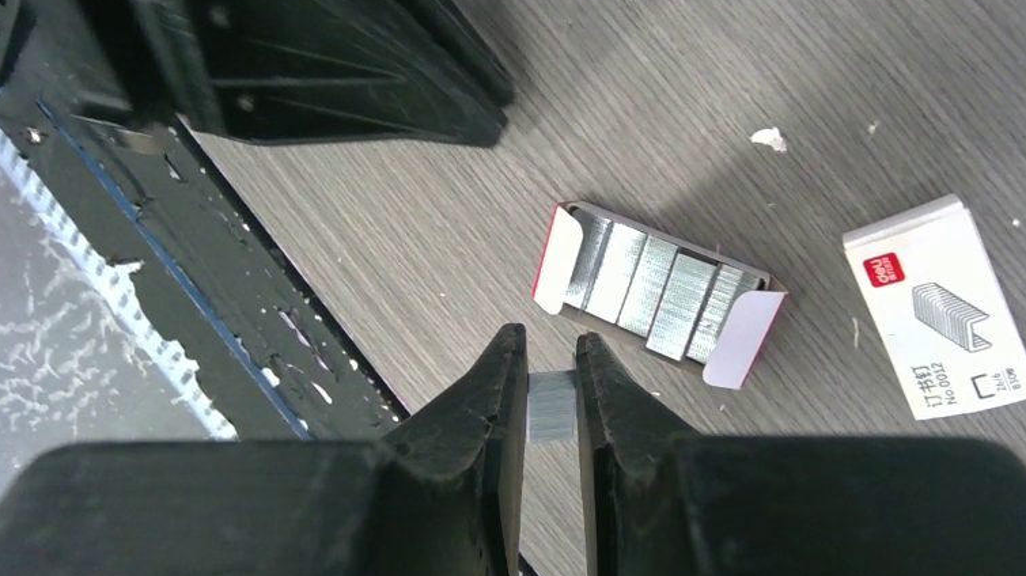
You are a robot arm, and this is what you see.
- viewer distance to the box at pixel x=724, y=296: 0.18 m
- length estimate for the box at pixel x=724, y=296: 0.07 m
